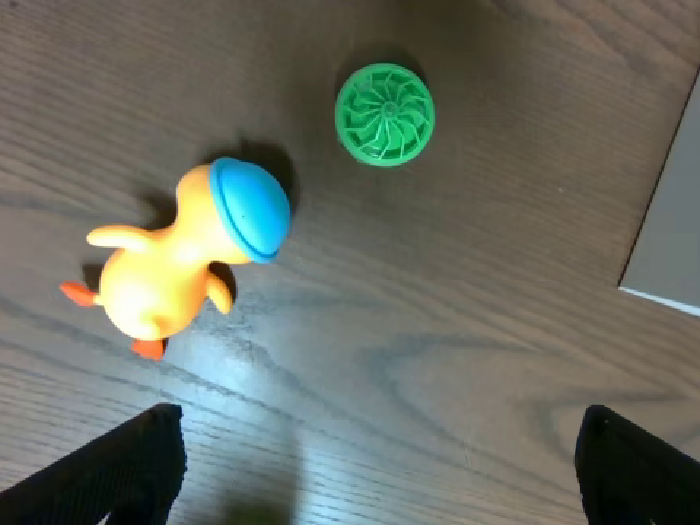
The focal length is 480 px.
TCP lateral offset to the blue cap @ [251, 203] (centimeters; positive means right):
-5.5
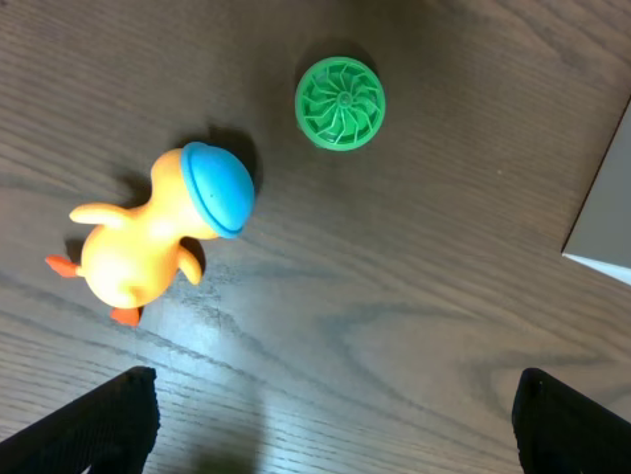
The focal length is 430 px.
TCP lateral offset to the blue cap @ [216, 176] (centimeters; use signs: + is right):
-5.6
